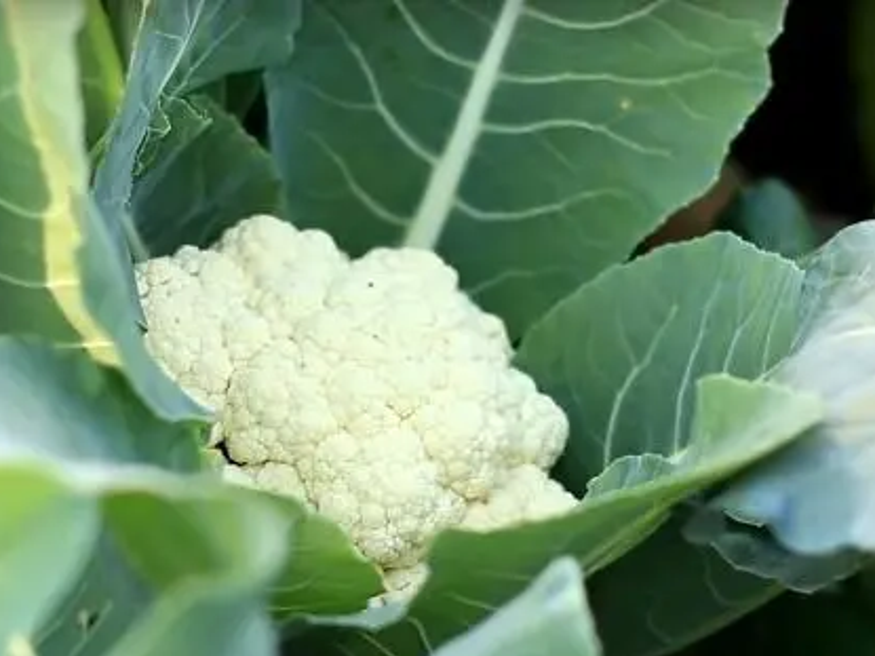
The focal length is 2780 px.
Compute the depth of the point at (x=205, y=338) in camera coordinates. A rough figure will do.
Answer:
918 mm
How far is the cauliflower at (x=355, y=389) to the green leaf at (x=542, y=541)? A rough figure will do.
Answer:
126 mm
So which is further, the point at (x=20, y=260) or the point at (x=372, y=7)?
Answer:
the point at (x=372, y=7)
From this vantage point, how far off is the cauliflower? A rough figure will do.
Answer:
909 mm
